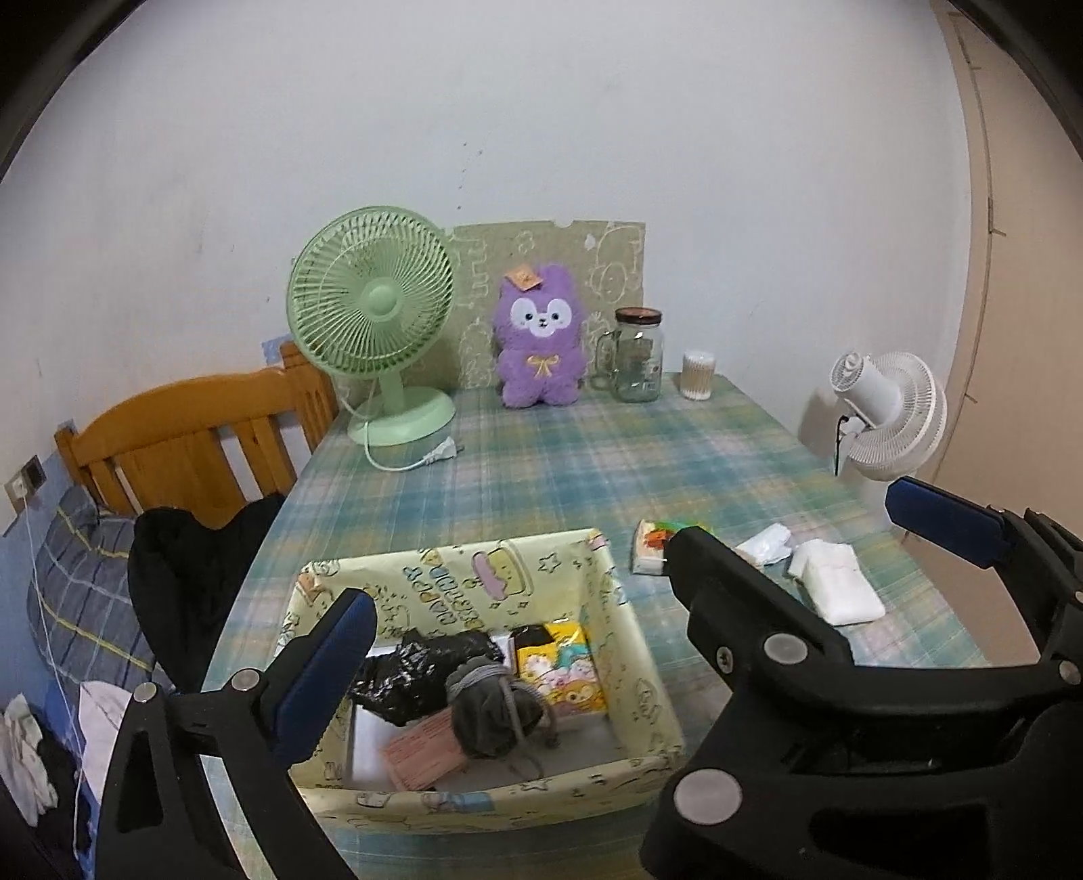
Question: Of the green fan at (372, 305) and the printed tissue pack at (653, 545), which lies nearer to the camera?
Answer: the printed tissue pack

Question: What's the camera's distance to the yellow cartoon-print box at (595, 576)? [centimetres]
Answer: around 24.5 cm

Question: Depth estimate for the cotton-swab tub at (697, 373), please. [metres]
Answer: around 0.625 m

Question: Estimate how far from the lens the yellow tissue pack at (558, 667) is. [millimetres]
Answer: around 244 mm

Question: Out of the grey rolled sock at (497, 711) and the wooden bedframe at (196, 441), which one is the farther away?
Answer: the wooden bedframe

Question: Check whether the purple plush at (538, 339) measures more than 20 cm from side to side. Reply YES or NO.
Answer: NO

